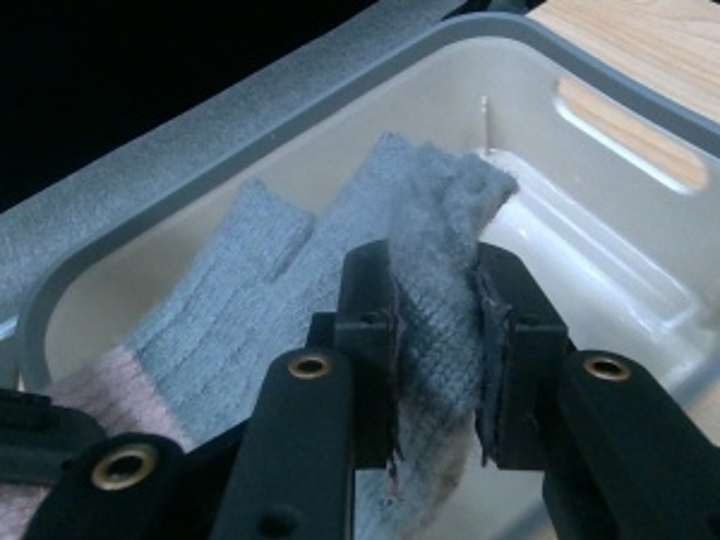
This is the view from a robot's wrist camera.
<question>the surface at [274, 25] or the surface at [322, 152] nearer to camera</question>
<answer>surface at [322, 152]</answer>
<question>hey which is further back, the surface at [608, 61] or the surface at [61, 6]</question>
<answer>surface at [61, 6]</answer>
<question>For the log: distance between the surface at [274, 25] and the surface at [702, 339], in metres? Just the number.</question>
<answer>1.282</answer>
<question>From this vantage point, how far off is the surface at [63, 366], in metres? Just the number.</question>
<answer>0.219</answer>
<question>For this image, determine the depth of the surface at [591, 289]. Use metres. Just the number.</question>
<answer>0.257</answer>
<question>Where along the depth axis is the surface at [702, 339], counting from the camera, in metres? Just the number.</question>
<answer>0.233</answer>
